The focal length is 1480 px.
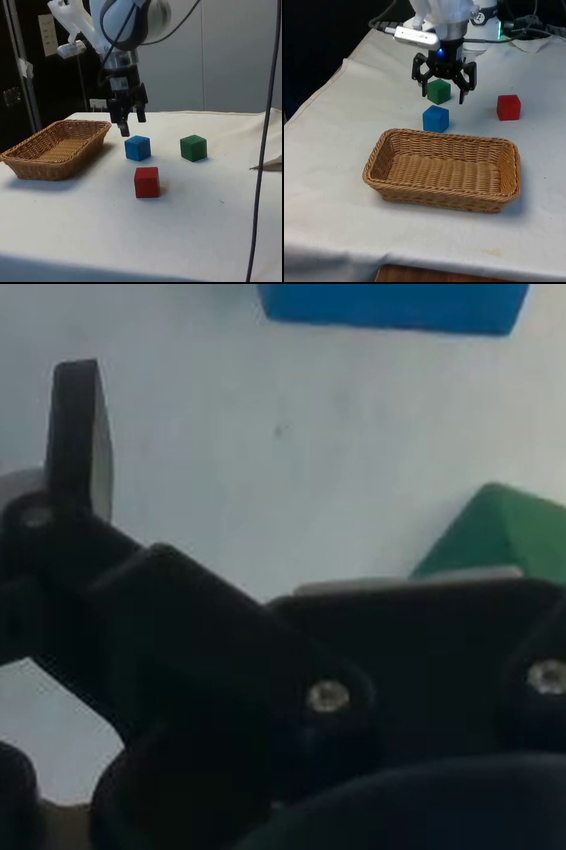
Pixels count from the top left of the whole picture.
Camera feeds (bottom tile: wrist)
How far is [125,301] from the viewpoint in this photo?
332 millimetres

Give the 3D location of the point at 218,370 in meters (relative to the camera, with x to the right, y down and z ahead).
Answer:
(-0.015, -0.046, 0.349)

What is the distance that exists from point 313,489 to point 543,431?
5.8 centimetres

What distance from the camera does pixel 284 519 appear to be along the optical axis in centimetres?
38.6

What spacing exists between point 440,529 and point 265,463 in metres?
0.055

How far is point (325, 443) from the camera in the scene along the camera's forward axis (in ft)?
1.213

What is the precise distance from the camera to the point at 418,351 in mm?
353

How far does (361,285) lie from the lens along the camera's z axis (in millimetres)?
278

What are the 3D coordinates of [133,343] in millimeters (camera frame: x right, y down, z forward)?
(-35, -52, 340)

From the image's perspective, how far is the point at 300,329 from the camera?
0.344 meters

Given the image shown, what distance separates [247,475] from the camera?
373 mm

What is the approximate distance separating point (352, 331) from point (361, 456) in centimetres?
3.9

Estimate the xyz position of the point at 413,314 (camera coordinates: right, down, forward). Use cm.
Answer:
(2.5, -4.8, 28.4)

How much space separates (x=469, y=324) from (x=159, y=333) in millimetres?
82

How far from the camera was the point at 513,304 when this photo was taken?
285mm

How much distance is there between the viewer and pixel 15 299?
0.327 m
